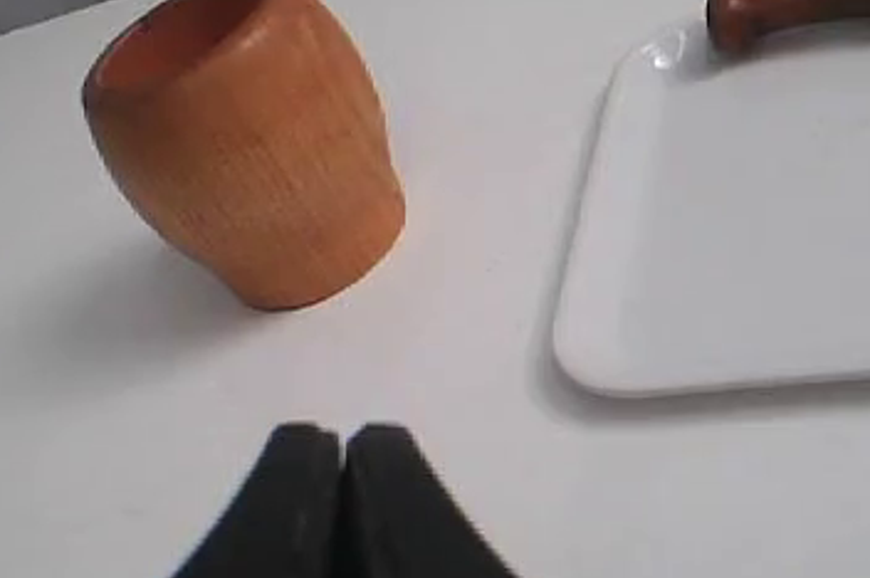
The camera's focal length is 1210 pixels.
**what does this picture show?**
it shows a wooden cup-like vessel and a white tray on a pale surface, with dark gripper fingers in the foreground.

**Could you work out the distance between the mortar at column 243, row 139 and the tray at column 819, row 223 in cm? Just the number.**
18.5

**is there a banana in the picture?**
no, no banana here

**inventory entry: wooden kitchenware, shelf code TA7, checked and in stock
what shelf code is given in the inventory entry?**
TA7

**How much is the width of the mortar at column 243, row 139 in cm? Just the number.**
9.8

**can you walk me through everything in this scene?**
a rounded wooden cup, which could be a mortar, stands on a pale surface at the left, and part of a white tray with rounded corners is at the right. a brown, wooden-looking object pokes in at the top right, by the edge of the tray. the two dark fingers of the gripper are at the bottom of the view.

